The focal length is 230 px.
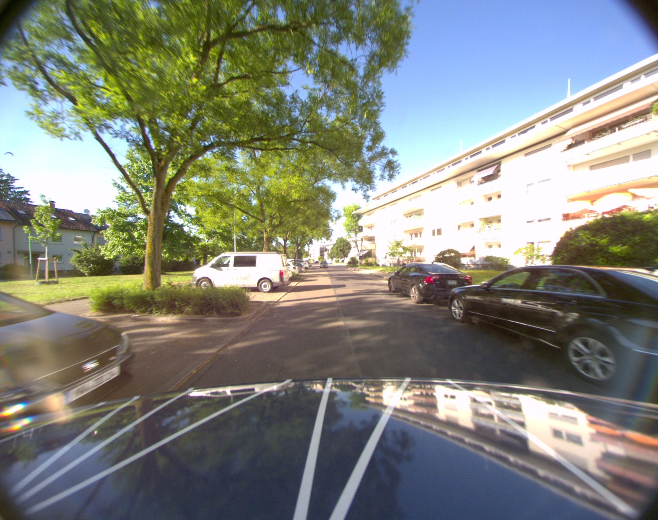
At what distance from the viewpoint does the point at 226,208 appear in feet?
51.3

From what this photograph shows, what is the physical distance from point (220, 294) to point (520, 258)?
2672 cm

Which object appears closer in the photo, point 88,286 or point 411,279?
point 411,279

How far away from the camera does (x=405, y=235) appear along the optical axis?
127ft

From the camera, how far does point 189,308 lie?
247 inches

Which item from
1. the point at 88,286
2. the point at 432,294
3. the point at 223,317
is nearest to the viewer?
the point at 223,317

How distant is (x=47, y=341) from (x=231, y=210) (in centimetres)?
1539

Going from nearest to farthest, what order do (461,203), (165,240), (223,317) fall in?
(223,317) < (165,240) < (461,203)

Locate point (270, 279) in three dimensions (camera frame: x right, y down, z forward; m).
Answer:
(-2.88, 0.83, 11.19)

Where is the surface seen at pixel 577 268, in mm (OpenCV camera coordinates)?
(8668, 195, 8109)

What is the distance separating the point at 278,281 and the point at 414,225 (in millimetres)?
28416

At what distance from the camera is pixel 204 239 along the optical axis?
32.0m

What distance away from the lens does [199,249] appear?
3374 cm

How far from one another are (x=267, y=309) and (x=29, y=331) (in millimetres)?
5611

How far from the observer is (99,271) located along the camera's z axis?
80.2ft

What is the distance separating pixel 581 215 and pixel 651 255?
1658 cm

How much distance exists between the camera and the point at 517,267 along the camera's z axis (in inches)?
891

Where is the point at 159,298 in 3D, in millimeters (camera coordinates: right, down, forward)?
(-4710, 986, 6366)

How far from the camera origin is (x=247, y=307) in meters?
7.89

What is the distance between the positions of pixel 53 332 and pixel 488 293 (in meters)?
6.65

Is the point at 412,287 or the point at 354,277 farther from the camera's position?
the point at 354,277

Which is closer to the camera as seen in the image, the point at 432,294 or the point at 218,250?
the point at 432,294

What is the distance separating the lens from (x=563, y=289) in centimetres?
470
